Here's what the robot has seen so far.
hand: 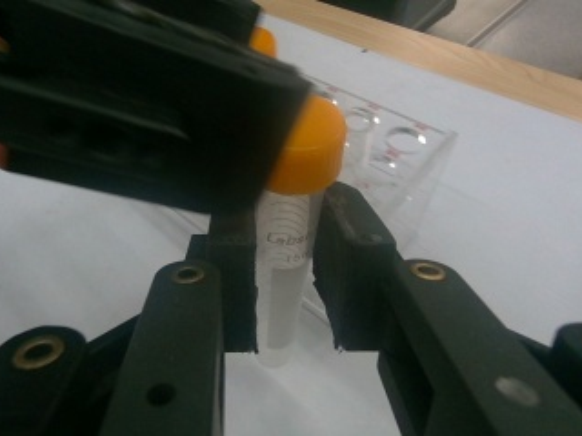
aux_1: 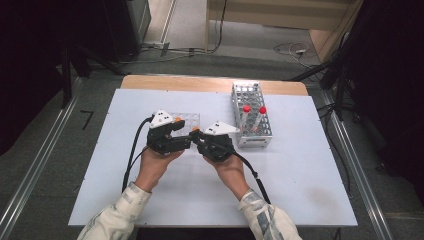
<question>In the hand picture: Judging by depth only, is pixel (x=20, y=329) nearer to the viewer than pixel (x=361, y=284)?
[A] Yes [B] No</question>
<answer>[B]</answer>
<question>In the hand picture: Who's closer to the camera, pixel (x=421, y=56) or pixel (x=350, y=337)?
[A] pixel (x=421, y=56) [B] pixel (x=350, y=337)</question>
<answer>[B]</answer>
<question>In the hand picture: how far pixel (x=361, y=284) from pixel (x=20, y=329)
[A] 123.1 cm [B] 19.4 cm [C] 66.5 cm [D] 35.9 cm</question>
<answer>[B]</answer>
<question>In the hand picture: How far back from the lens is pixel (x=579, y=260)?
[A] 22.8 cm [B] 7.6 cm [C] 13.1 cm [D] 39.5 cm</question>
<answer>[A]</answer>
